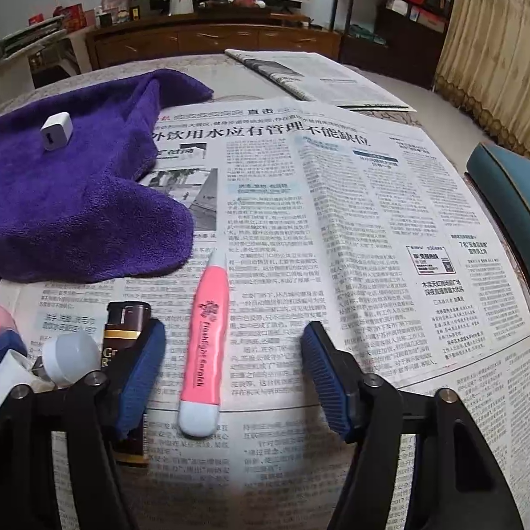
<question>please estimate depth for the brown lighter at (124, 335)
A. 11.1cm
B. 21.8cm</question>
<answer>A.</answer>
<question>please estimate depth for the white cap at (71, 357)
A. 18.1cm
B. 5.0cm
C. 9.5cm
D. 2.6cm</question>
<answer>C.</answer>
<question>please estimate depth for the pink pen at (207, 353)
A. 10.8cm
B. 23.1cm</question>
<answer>A.</answer>
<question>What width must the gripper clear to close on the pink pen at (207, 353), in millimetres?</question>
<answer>15mm</answer>
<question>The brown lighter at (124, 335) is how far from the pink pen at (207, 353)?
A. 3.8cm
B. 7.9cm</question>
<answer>A.</answer>
